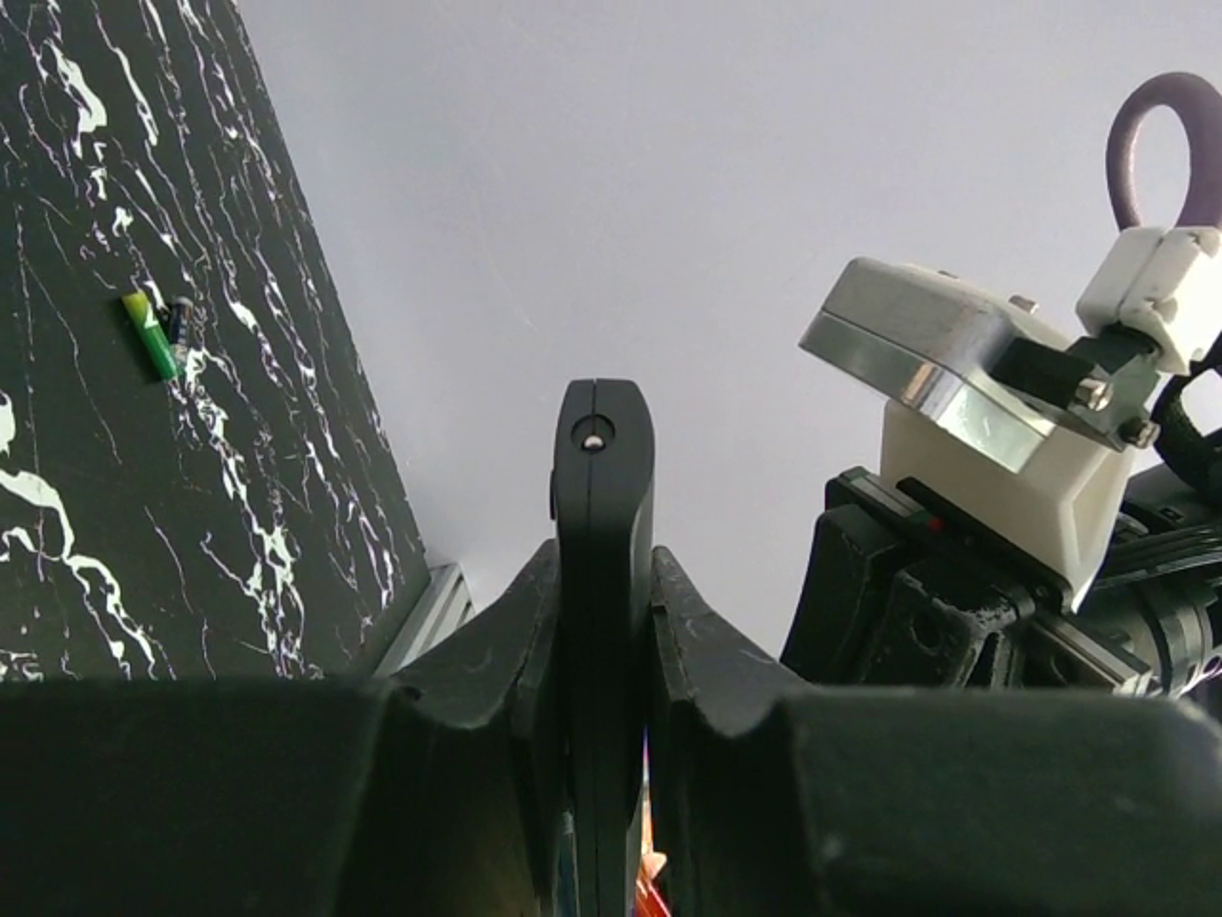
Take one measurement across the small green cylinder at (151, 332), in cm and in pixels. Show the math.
Physical size: about 4.2 cm
Edges: (132, 294), (173, 376)
Size in the image = sqrt((173 - 132)^2 + (376 - 294)^2) = 92 px
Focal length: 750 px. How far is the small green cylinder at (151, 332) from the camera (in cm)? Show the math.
Depth = focal length * physical size / size in the image = 750 * 4.2 / 92 = 34.2 cm
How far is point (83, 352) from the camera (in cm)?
32.3
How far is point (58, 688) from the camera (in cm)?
3.4
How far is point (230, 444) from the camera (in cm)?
41.9
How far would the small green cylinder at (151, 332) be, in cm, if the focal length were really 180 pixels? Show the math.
Depth = focal length * physical size / size in the image = 180 * 4.2 / 92 = 8.2 cm
